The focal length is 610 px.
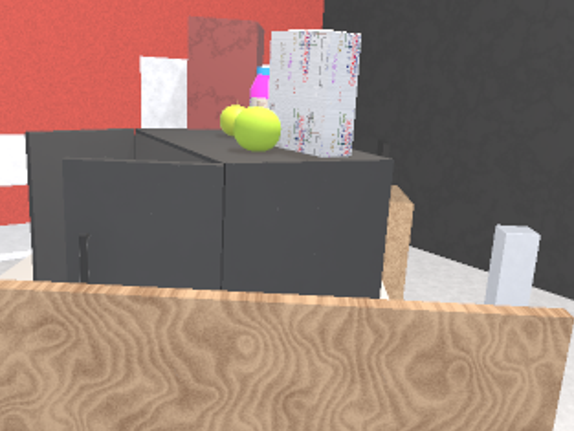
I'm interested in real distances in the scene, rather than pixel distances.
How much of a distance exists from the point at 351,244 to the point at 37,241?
569mm

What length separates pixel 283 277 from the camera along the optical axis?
3.163 ft

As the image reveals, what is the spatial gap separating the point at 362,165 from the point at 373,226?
111 mm

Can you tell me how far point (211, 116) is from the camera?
2143mm

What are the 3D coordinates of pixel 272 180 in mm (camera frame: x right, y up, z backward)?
(-21, 53, -913)

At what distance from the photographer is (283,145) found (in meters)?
1.075

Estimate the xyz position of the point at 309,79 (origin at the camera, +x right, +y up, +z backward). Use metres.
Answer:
(0.038, 0.223, -1.002)

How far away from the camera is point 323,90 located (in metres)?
0.976

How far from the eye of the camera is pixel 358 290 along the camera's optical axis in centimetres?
105.0

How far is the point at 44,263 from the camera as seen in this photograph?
1141mm

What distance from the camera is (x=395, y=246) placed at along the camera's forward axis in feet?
8.653

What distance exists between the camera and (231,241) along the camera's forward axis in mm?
903

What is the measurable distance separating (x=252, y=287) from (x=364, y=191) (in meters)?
0.245

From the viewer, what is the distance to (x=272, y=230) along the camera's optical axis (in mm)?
933

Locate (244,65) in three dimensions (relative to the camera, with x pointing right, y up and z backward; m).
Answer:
(-0.140, 0.514, -2.101)
